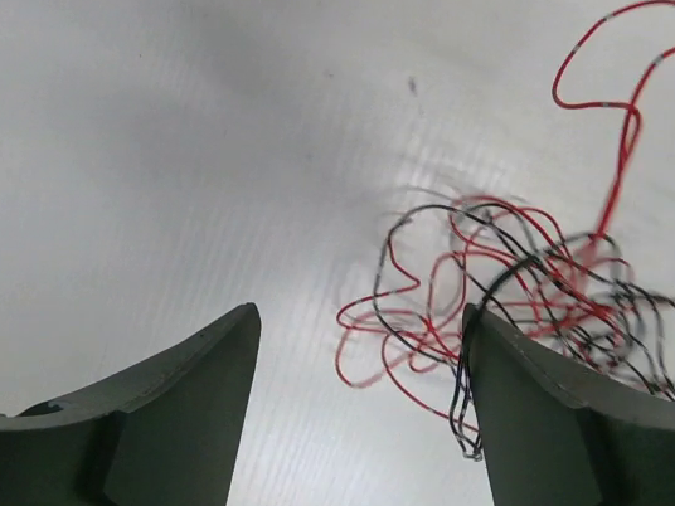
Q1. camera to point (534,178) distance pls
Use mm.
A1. 210

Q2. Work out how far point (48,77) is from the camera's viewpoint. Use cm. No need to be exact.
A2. 19

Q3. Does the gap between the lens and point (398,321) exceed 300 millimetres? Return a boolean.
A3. False

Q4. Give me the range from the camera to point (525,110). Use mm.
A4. 201

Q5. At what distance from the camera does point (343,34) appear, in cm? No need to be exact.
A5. 19

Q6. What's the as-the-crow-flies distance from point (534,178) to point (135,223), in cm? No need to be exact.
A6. 17

